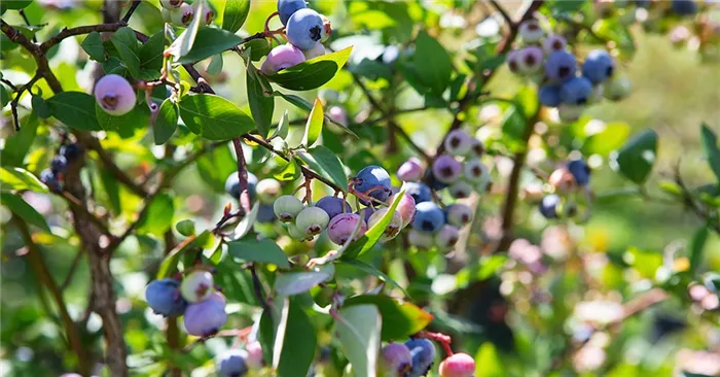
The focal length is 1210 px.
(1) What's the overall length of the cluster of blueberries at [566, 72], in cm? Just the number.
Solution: 6
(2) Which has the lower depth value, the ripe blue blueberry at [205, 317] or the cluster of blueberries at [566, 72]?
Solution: ripe blue blueberry
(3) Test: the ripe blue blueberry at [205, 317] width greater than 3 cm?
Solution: nope
